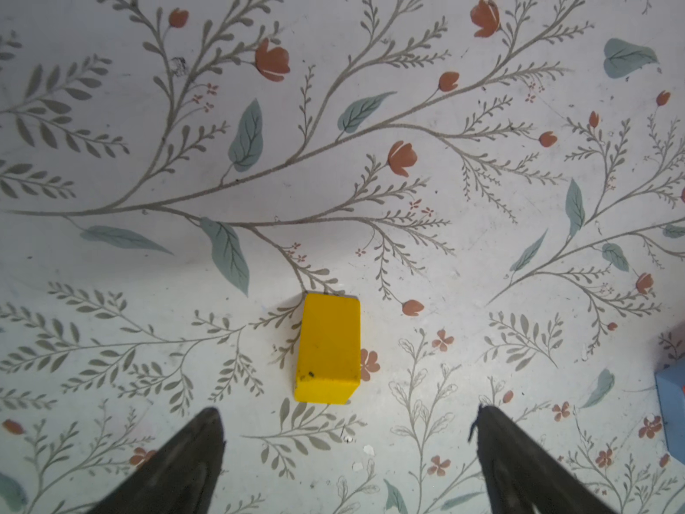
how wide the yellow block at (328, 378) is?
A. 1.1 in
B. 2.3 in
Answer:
A
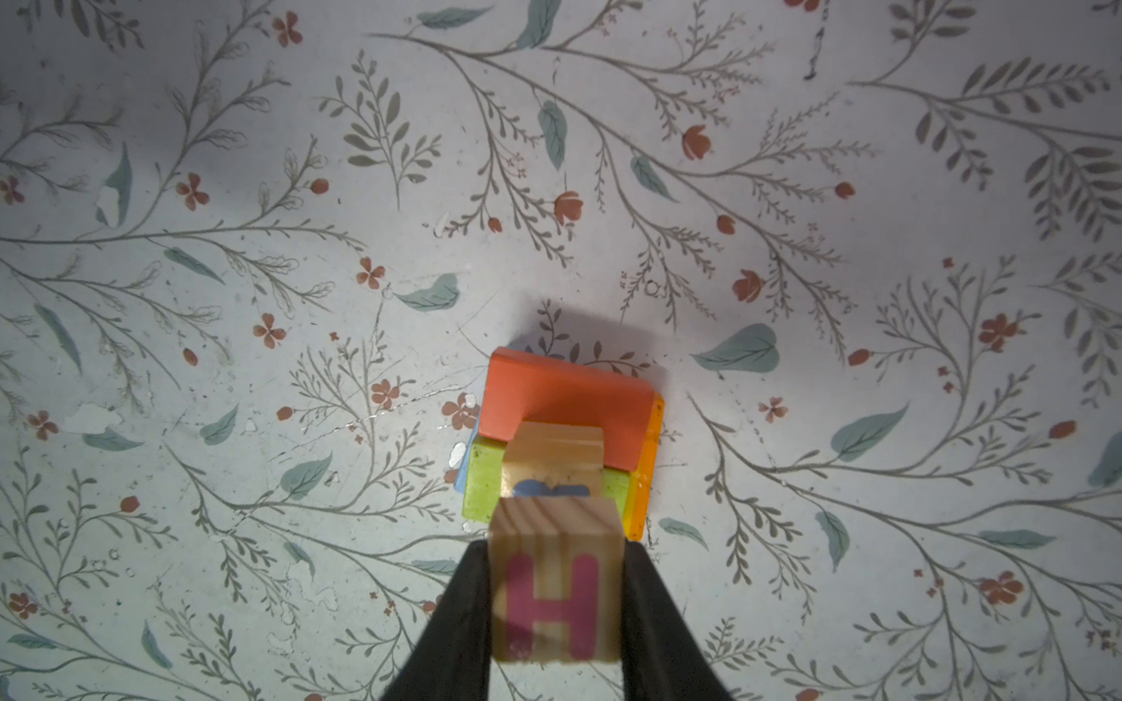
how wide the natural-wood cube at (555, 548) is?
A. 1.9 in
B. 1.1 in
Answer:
B
